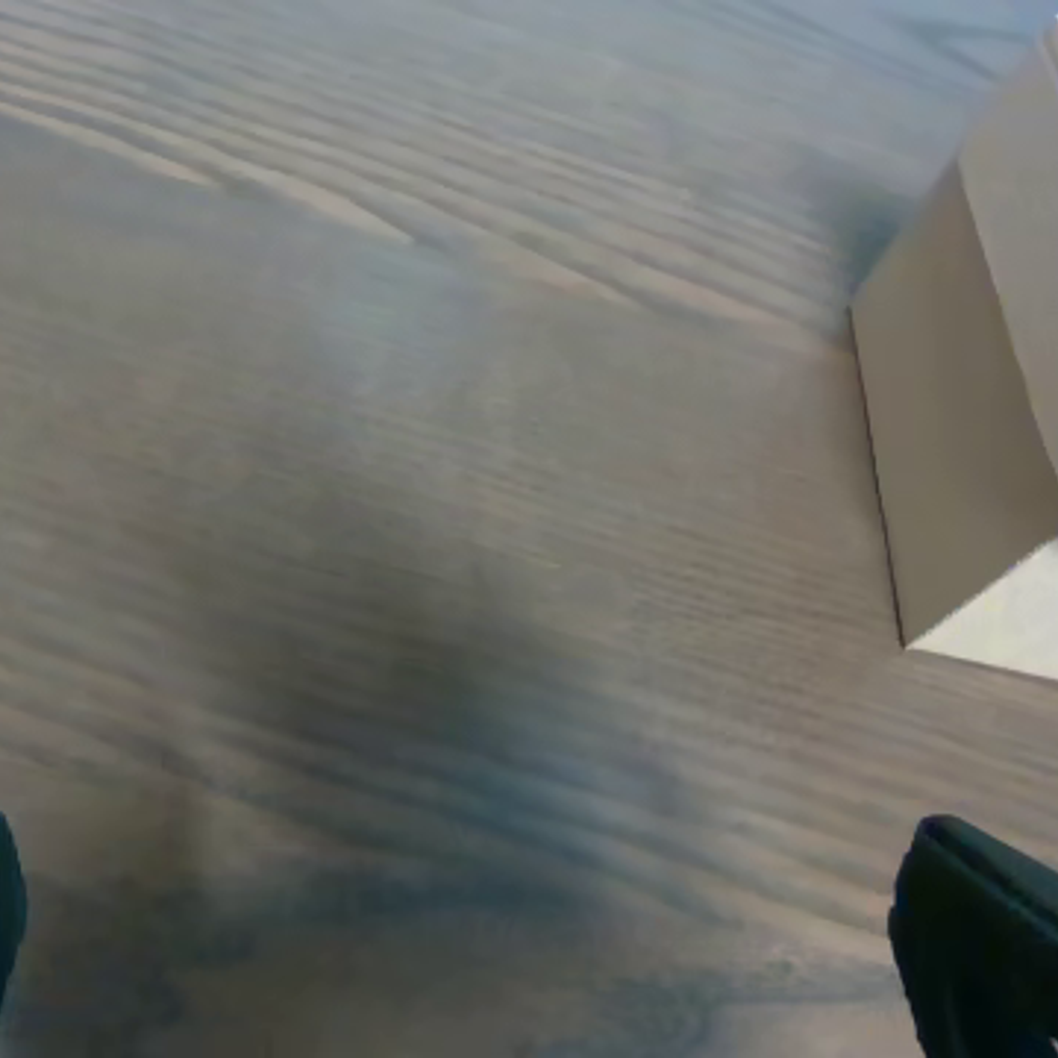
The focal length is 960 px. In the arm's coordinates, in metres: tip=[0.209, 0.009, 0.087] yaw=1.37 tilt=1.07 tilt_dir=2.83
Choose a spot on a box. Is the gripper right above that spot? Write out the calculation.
Box: at (1030, 386)
Spot straight below the gripper: (333, 1008)
Gap right in the image ≈ 0.139 m
Gap up in the image ≈ 0.122 m
Image right, in the arm's axes = (cos(yaw), sin(yaw)) = (cos(1.37), sin(1.37)) = (0.199, 0.980)
Image up, in the arm's axes = (-sin(yaw), cos(yaw)) = (-0.980, 0.199)
Move = gap right * image right + gap up * image up = 0.139 * (0.199, 0.980) + 0.122 * (-0.980, 0.199) = (-0.092, 0.160) m
Target = tip + move = (0.209, 0.009) + (-0.092, 0.160) = (0.117, 0.169) m
Length of the move = sqrt((-0.092)^2 + 0.160^2) = 0.185 m
Lined up (within 0.02 m)? 0.185 >= 0.02, so no
